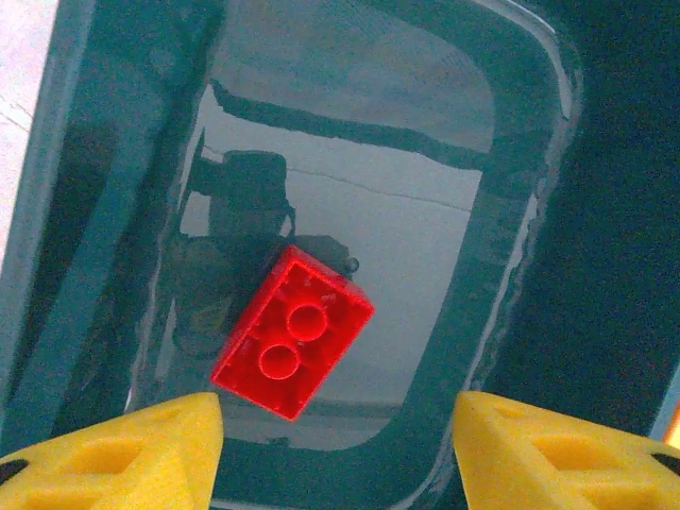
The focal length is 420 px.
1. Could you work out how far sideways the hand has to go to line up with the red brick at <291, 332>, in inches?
left 0.6 inches
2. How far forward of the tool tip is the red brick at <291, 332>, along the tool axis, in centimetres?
around 4.0 centimetres
